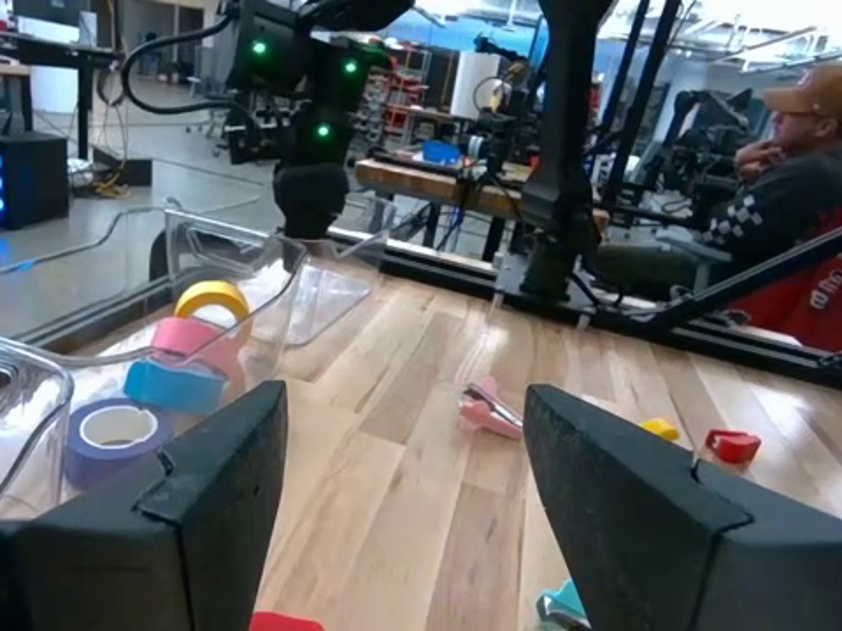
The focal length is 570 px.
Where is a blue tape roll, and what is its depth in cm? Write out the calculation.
Location: (118, 430)
Edge pixels: (63, 459), (153, 409)
Size in pixels = √((153 − 63)² + (459 − 409)²) = 103 px
Actual size ≈ 5.7 cm
Depth = focal length × actual size / size in pixels = 570 × 5.7 / 103 = 31.5 cm
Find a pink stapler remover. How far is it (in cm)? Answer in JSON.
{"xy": [488, 414], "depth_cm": 45.6}
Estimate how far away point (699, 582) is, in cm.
6.1
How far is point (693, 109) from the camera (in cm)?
334.8
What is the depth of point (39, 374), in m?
0.25
